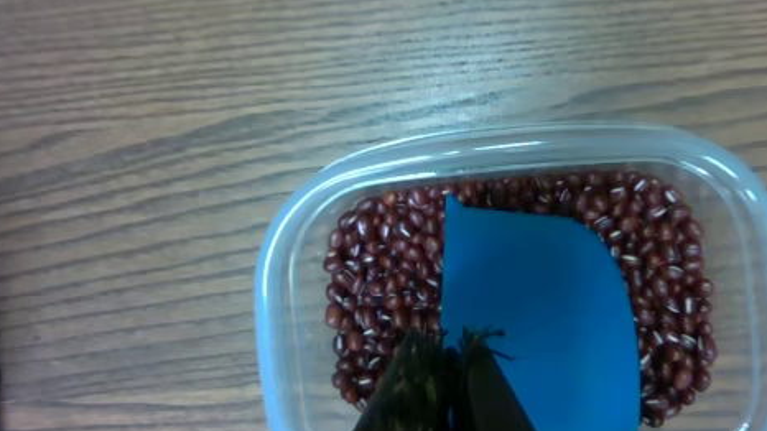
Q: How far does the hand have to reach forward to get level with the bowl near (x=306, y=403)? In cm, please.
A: 5 cm
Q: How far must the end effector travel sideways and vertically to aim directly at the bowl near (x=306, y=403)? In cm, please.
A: Left: 5 cm / down: 7 cm
